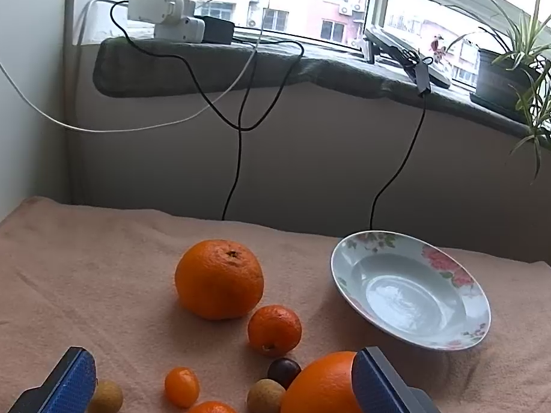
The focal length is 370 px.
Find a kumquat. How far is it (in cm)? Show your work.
Pixel: (181, 386)
Endpoints: (163, 388), (200, 388)
Apparent span = 200 - 163 = 37 px
Physical span ≈ 2.5 cm
Depth = focal length · physical span / apparent span = 370 · 2.5 / 37 = 25.0 cm
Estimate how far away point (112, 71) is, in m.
0.46
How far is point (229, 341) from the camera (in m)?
0.29
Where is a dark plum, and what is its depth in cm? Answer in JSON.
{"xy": [283, 370], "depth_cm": 24.9}
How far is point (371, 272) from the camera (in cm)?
36.6
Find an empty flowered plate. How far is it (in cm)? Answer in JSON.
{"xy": [465, 332], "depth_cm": 28.3}
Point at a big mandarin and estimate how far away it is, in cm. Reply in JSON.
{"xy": [219, 280], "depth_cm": 28.3}
